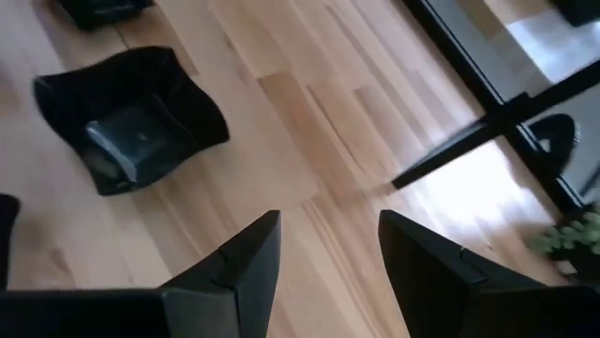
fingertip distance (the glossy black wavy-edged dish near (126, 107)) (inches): 6.7
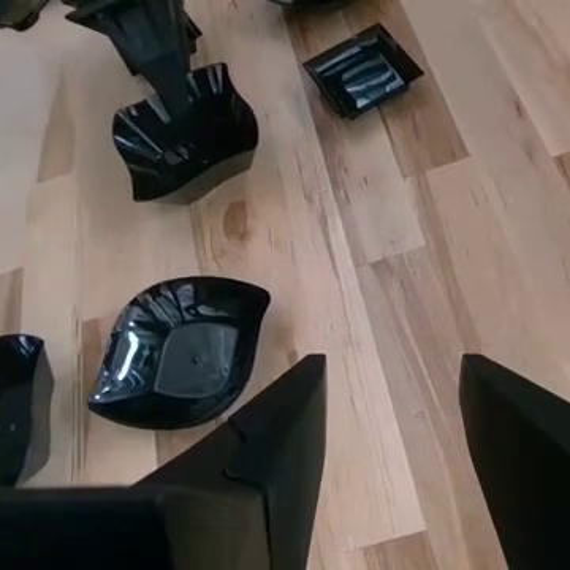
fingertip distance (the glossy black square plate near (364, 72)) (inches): 11.2
